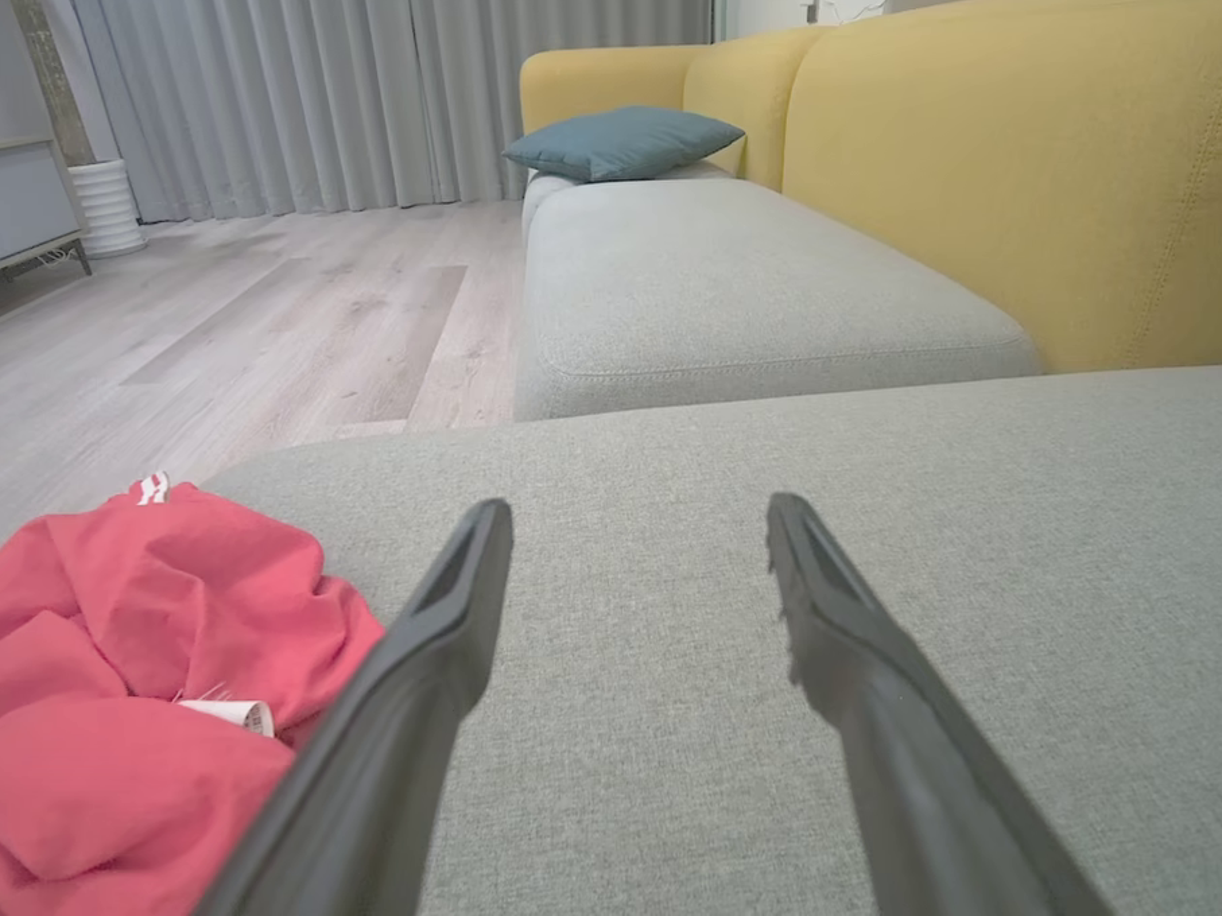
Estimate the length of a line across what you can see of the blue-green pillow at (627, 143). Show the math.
Actual span ≈ 63.9 cm
Edge pixels: (506, 157), (741, 130)
Span in the image = √((741 − 506)² + (157 − 130)²) = 237 px
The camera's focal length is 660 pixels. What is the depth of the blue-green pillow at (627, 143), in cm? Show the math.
Distance from the camera = focal length × actual span / span in the image = 660 × 63.9 / 237 = 177.9 cm
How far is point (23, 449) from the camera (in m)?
1.260
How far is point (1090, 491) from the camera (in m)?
0.348
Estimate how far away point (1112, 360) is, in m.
0.673
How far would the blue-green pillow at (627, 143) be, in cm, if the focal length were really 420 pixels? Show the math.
Distance from the camera = focal length × actual span / span in the image = 420 × 63.9 / 237 = 113.2 cm
